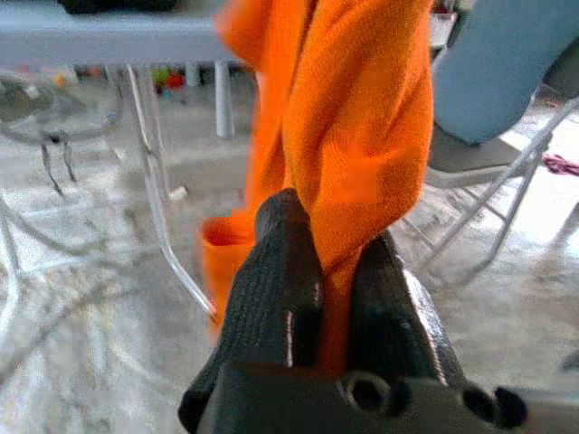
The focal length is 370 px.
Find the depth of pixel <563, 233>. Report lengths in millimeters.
Maybe 1347 mm.
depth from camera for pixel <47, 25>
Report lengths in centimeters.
Close to 39.9 cm.
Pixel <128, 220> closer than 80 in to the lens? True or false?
True.
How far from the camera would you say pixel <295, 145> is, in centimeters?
Around 7.0 cm.
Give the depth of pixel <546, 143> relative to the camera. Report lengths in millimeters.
Roughly 884 mm.
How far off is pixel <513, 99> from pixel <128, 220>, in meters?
Somewhere around 1.162 m.
